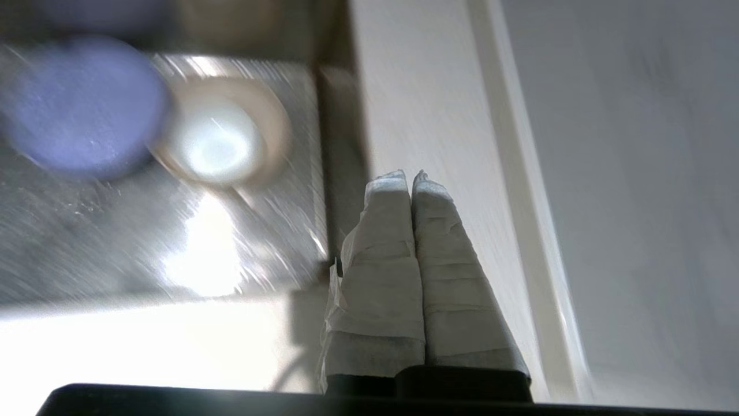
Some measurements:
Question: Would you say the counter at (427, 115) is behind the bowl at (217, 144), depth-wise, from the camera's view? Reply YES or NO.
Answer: NO

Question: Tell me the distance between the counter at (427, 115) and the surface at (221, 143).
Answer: 31.8 centimetres

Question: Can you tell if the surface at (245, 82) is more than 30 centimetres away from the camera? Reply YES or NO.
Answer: YES

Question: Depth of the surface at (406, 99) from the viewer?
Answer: 44.8 centimetres

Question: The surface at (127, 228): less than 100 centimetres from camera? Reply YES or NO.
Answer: YES

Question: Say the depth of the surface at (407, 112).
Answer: 44.2 centimetres

